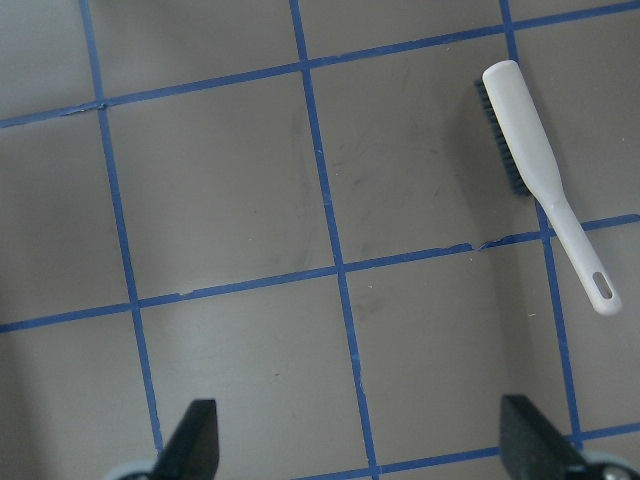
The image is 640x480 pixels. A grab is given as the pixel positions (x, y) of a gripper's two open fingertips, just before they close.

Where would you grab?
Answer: [[516, 196], [562, 176]]

